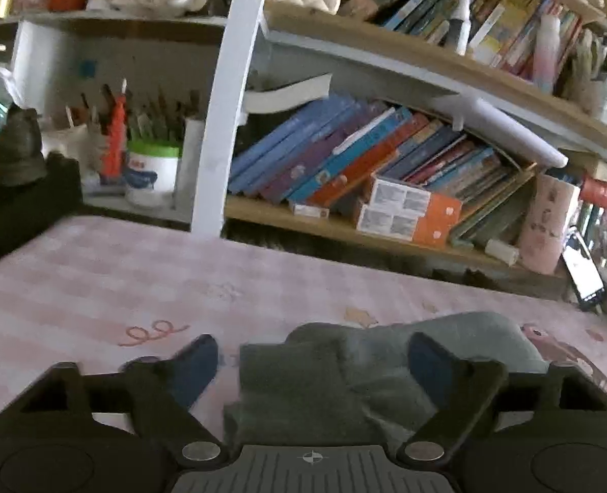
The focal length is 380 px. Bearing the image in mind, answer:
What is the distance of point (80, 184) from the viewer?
503 mm

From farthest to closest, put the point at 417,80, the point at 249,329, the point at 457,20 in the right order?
the point at 417,80, the point at 457,20, the point at 249,329

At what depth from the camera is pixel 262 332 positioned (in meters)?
0.319

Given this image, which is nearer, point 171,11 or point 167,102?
point 171,11

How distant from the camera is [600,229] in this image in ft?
1.971

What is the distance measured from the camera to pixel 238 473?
0.175 ft

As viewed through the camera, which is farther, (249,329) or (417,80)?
(417,80)

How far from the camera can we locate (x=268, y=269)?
1.474ft

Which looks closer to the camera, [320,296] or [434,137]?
[320,296]

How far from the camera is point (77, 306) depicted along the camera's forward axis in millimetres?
283

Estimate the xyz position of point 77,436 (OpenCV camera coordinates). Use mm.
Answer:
(-43, 36, 56)

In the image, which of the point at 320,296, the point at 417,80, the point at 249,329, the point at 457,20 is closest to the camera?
the point at 249,329

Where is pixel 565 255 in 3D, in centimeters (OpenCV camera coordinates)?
(48.3, 1.7, 58.2)

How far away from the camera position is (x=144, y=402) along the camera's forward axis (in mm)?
73

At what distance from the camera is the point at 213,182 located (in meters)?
0.482

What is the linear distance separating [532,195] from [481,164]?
11.2 centimetres

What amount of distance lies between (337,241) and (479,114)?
0.956ft

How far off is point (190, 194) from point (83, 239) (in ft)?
0.632

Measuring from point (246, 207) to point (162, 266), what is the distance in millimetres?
181

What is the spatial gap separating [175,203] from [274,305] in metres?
0.288

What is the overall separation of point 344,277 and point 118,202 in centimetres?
36.8

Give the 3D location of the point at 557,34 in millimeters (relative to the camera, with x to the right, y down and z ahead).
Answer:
(428, -362, 463)

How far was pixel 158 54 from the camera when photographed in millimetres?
681
